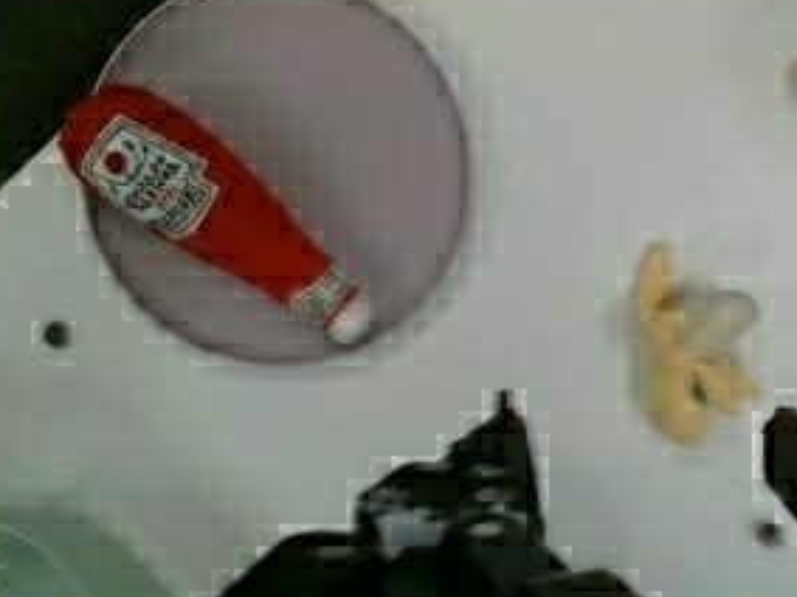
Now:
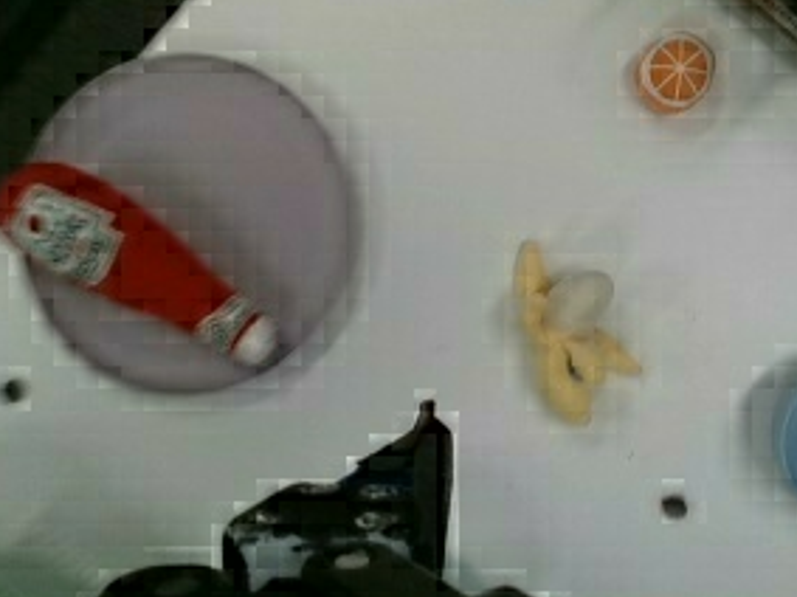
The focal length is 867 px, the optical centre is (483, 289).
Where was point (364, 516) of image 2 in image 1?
on the gripper
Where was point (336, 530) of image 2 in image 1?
on the gripper
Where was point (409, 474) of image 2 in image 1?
on the gripper
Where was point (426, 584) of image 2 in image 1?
on the gripper
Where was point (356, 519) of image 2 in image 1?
on the gripper
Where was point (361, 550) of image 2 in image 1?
on the gripper
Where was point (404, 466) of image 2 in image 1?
on the gripper
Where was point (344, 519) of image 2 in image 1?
on the gripper
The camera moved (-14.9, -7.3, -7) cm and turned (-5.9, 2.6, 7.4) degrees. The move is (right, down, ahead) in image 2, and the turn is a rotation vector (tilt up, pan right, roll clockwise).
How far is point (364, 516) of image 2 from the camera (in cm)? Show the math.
Match in image 1: it moves with the camera, so can't triangulate
Depth by eye: about 12.1 cm
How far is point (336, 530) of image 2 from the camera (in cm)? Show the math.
Match in image 1: it moves with the camera, so can't triangulate
Depth by eye: about 11.7 cm
